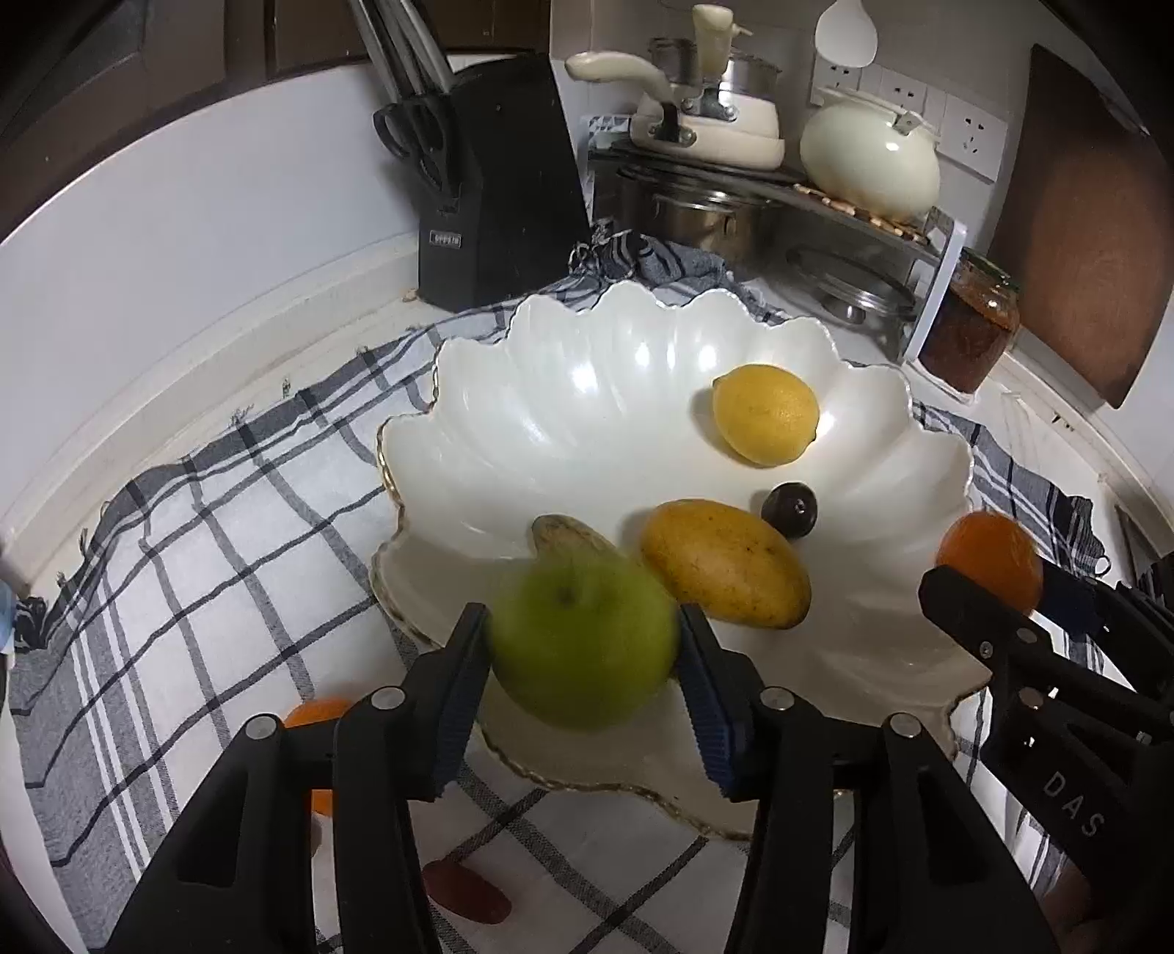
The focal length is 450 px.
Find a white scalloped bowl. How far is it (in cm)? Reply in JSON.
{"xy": [558, 412], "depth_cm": 24.9}
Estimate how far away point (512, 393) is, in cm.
23.2
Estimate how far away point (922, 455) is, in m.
0.203
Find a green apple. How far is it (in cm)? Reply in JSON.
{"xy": [584, 646], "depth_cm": 8.4}
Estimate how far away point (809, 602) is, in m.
0.168
